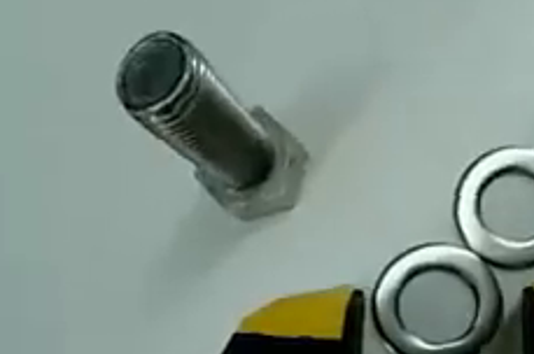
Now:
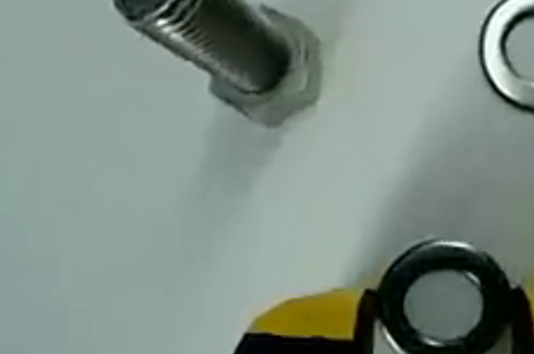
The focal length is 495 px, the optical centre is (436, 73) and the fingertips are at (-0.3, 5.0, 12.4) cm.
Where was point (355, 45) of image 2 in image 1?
[339, 165]
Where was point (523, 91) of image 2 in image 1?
[489, 246]
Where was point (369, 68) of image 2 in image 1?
[348, 189]
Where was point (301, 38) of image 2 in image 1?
[289, 148]
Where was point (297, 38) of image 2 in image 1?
[284, 147]
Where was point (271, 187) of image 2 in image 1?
[240, 271]
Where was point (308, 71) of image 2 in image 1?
[290, 180]
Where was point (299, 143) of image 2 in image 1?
[272, 240]
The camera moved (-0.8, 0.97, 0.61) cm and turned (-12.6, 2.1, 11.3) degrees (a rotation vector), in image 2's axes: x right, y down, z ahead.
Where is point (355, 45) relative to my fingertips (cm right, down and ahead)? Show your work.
Same point in image 1: (339, 165)
Lens distortion: too large to triangulate
Depth by eye ≈ 14.2 cm
Right of the camera = (x - centre x) · depth / focal length = (355 - 436) · 14.2 / 495 = -2.3 cm
Down from the camera = (y - centre y) · depth / focal length = (45 - 73) · 14.2 / 495 = -0.8 cm
From the fingertips = (right, down, depth) - fingertips = (-2.3, -0.8, 14.2) - (-0.3, 5.0, 12.4) = (-2.0, -5.8, 1.8) cm
Between the fingers? no
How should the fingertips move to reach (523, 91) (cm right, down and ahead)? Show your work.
Same point in image 1: (489, 246)
Lens distortion: too large to triangulate
Depth by eye ≈ 13.7 cm
Right of the camera = (x - centre x) · depth / focal length = (523 - 436) · 13.7 / 495 = 2.4 cm
Down from the camera = (y - centre y) · depth / focal length = (91 - 73) · 13.7 / 495 = 0.5 cm
From the fingertips = (right, down, depth) - fingertips = (2.4, 0.5, 13.7) - (-0.3, 5.0, 12.4) = (2.7, -4.5, 1.3) cm
Between the fingers? no
